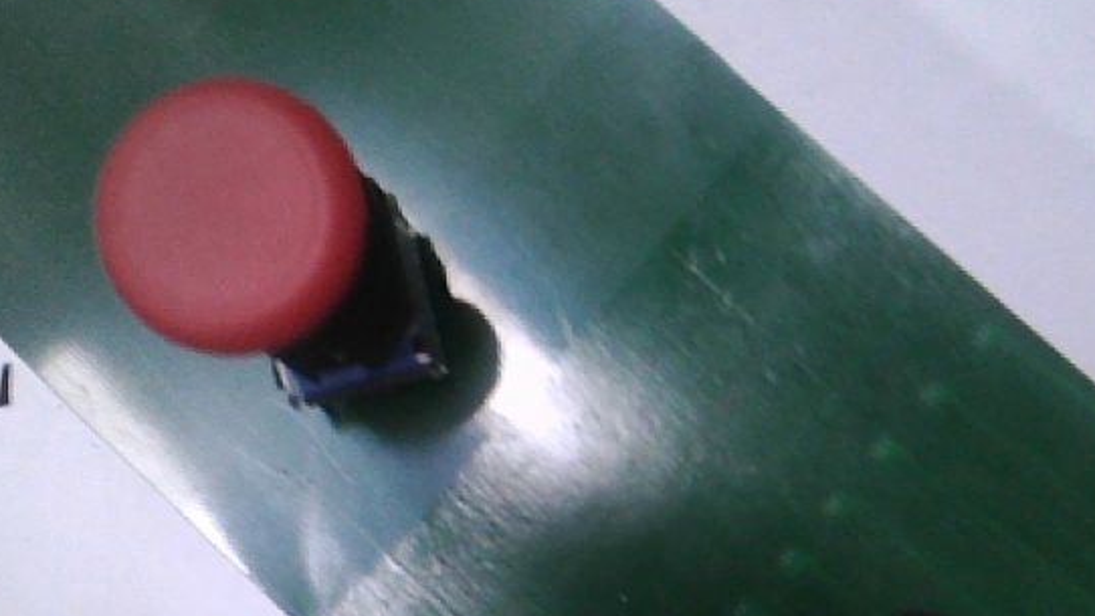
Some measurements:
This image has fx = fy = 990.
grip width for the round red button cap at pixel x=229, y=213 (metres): 0.03
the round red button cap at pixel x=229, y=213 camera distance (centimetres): 13
